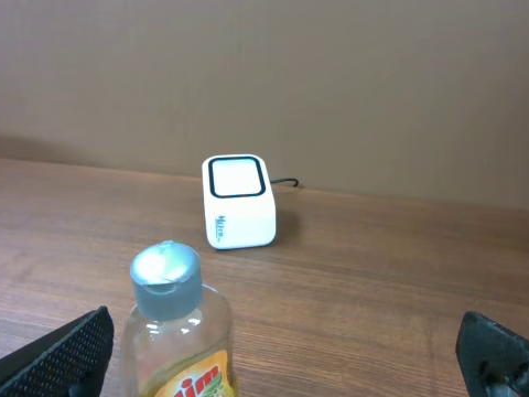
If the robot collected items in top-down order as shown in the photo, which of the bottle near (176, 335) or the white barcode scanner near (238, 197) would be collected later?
the bottle
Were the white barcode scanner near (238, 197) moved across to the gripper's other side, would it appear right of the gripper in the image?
yes
